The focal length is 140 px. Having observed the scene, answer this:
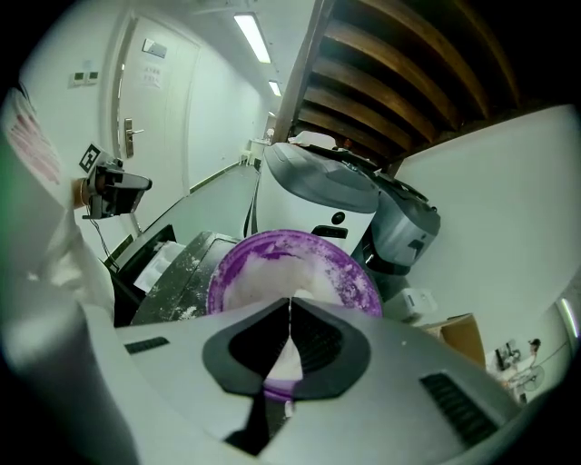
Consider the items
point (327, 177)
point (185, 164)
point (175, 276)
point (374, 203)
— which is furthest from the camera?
point (185, 164)

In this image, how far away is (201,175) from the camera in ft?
6.614

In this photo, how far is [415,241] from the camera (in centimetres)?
66.5

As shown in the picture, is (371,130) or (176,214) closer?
(371,130)

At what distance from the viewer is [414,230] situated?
63.0 cm

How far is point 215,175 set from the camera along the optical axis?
2.401 meters

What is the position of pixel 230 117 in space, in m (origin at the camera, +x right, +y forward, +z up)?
(-1.122, 2.032, 2.114)

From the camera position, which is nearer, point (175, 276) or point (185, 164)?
point (175, 276)

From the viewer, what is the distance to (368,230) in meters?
0.836

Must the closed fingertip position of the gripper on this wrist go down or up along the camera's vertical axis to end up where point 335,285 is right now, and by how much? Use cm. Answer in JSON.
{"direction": "down", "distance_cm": 2.7}

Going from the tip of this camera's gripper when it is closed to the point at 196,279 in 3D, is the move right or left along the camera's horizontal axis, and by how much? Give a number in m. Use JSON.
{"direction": "left", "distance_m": 0.179}

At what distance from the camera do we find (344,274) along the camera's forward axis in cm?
16.9

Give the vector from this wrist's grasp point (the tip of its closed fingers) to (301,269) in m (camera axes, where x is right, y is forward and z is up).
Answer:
(0.025, 0.088, -0.005)

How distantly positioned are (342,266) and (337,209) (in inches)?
12.22

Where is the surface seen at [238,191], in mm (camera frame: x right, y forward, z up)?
(-919, 2315, 690)

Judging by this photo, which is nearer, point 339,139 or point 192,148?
point 339,139

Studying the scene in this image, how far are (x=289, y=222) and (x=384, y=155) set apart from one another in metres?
1.580

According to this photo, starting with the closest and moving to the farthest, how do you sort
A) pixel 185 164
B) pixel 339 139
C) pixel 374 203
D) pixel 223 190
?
pixel 374 203, pixel 339 139, pixel 185 164, pixel 223 190

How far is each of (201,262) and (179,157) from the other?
1.920 meters

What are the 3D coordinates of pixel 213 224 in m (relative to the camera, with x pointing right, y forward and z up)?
(-0.938, 1.565, 0.061)

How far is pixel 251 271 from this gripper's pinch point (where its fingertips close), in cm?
7.2

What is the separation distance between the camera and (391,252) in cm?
73.9

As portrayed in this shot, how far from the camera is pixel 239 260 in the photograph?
14.3cm

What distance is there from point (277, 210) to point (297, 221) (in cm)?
7.8

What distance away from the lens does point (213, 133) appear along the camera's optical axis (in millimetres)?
1834

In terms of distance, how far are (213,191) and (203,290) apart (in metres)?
2.326

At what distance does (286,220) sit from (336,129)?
51.15 inches
